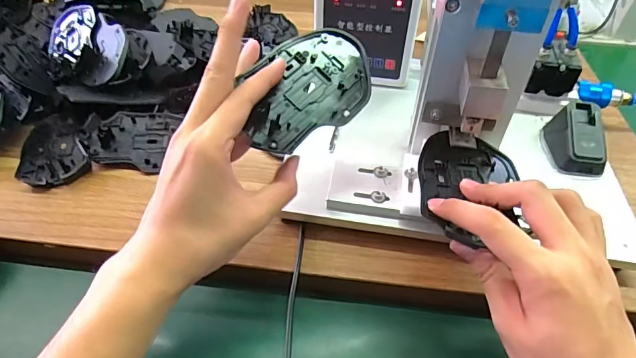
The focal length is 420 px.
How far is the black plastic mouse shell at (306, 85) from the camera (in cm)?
30.8
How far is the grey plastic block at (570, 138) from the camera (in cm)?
38.7
